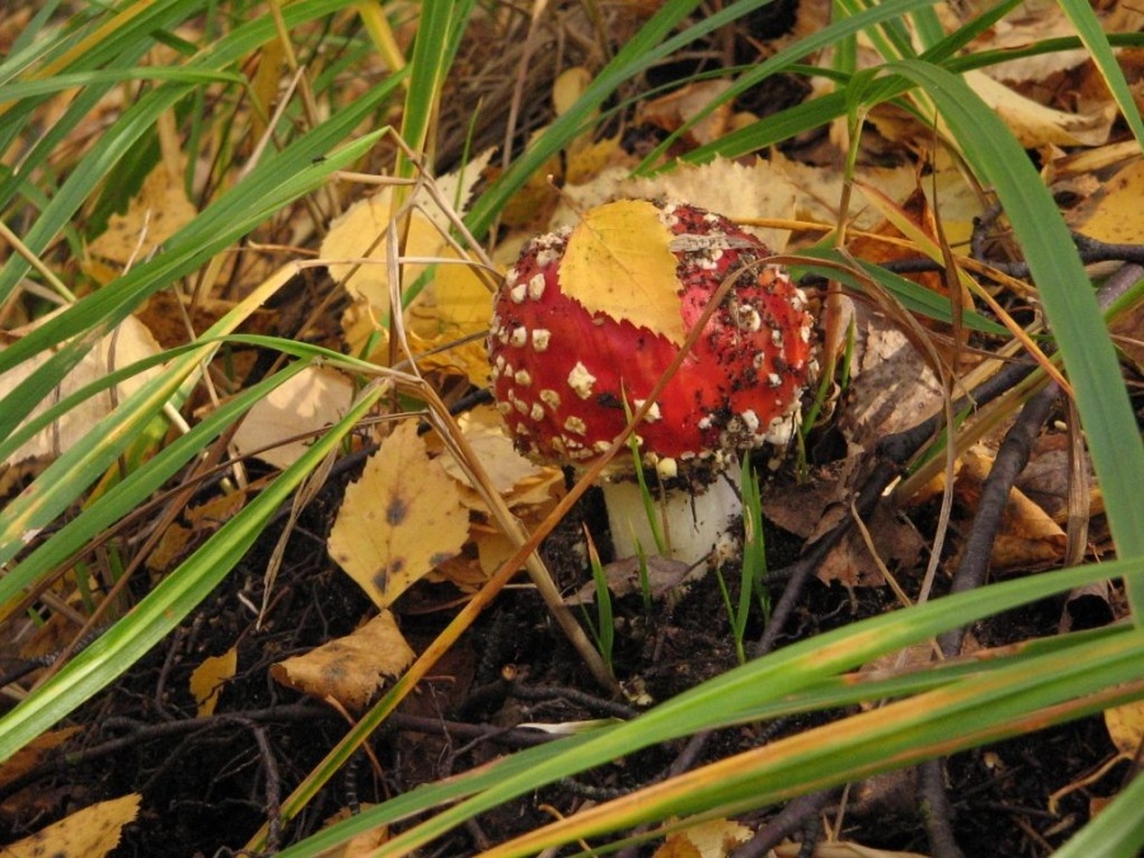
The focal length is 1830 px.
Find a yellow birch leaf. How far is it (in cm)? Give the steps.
Position in the image: (398, 519)
Opposite edges: (374, 601), (416, 425)
Size in pixels = √((416 − 374)² + (601 − 425)²) = 181 px
Real size ≈ 4.1 cm
Depth = focal length × real size ÷ size in pixels = 1830 × 4.1 ÷ 181 = 41.5 cm
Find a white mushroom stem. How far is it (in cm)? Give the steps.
Position in the image: (675, 517)
Opposite edges: (608, 523), (741, 512)
Size in pixels = √((741 − 608)² + (523 − 512)²) = 133 px
Real size ≈ 3.0 cm
Depth = focal length × real size ÷ size in pixels = 1830 × 3.0 ÷ 133 = 41.3 cm
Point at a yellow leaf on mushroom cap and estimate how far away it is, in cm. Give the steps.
Position in the image: (626, 267)
Opposite edges: (587, 211), (678, 345)
Size in pixels = √((678 − 587)² + (345 − 211)²) = 162 px
Real size ≈ 3.2 cm
Depth = focal length × real size ÷ size in pixels = 1830 × 3.2 ÷ 162 = 36.1 cm
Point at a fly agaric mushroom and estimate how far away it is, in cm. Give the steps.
Position in the image: (626, 361)
Opposite edges: (524, 249), (748, 450)
Size in pixels = √((748 − 524)² + (450 − 249)²) = 301 px
Real size ≈ 6.2 cm
Depth = focal length × real size ÷ size in pixels = 1830 × 6.2 ÷ 301 = 37.7 cm
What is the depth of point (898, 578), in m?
0.40
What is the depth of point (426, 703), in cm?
40.1
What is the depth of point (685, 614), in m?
0.40
